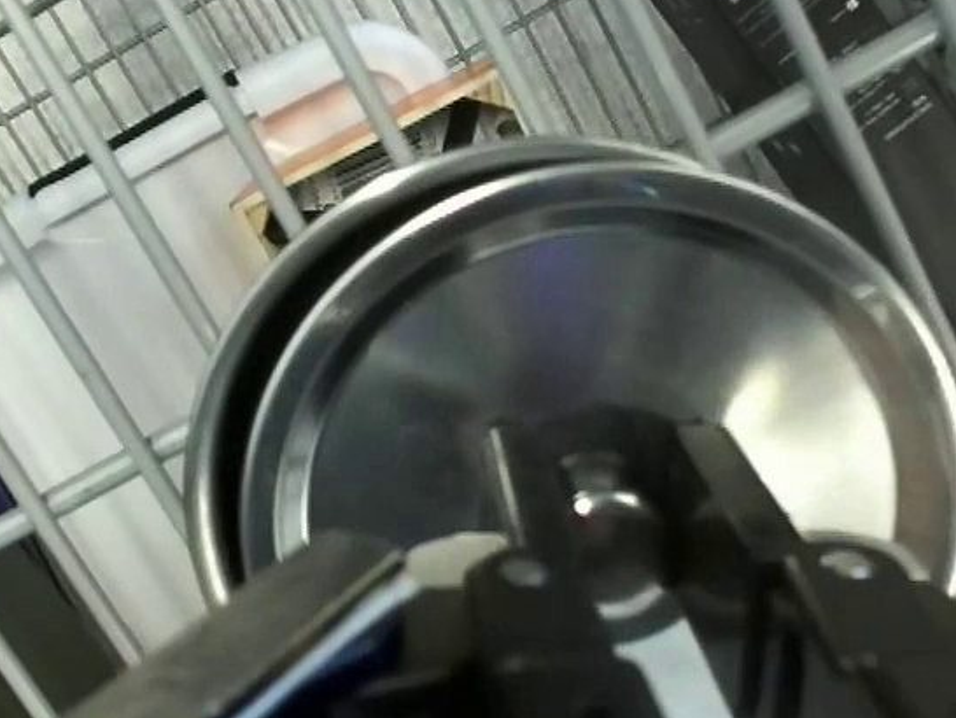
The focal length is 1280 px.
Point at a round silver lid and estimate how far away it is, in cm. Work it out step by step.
Location: (589, 298)
Opposite edges: (279, 362), (951, 377)
Size in the image = √((951 − 279)² + (377 − 362)²) = 672 px
Real size ≈ 9.1 cm
Depth = focal length × real size / size in the image = 1280 × 9.1 / 672 = 17.3 cm
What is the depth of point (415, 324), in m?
0.18
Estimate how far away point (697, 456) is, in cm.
15.9
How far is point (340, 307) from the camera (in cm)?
17.3
